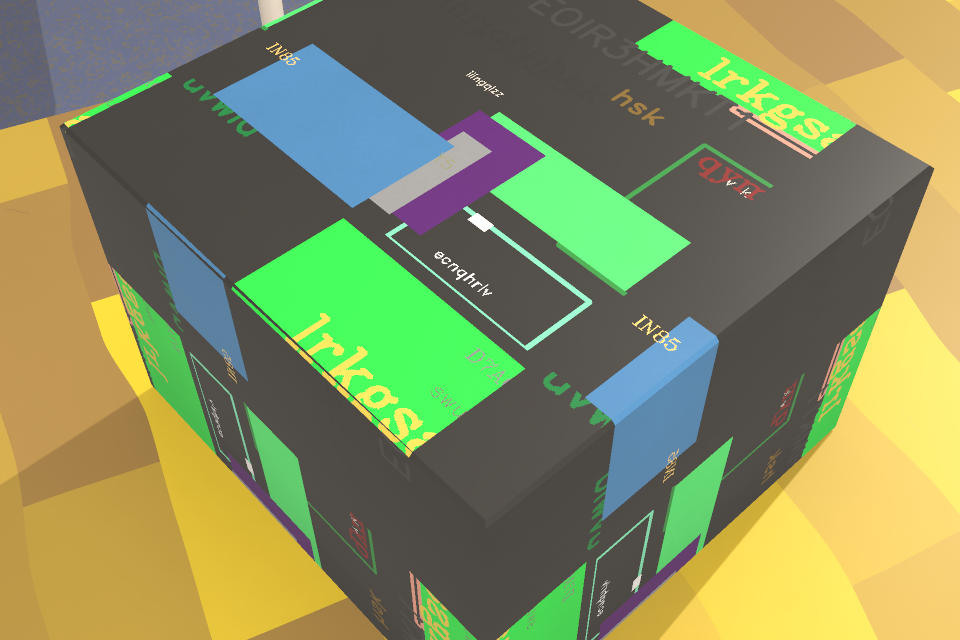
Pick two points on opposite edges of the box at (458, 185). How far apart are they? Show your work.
Real size ≈ 15.0 cm
Opposite edges: (296, 9), (751, 502)
Size in the image = √((751 − 296)² + (502 − 9)²) = 671 px
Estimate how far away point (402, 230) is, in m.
0.21
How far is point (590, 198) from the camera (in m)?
0.21
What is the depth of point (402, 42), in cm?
24.7
